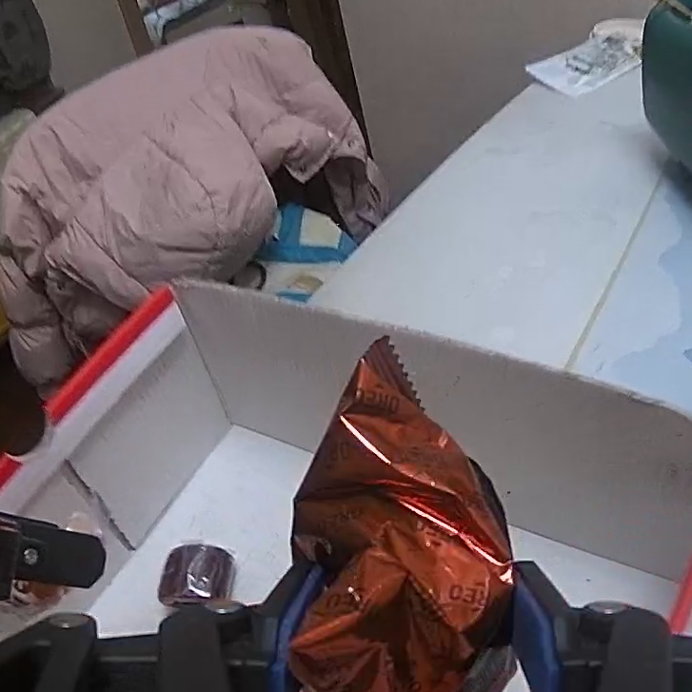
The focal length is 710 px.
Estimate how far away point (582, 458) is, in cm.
27.7
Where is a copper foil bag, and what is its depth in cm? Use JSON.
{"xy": [402, 659], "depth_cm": 12.3}
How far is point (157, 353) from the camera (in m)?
0.333
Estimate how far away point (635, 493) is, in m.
0.275
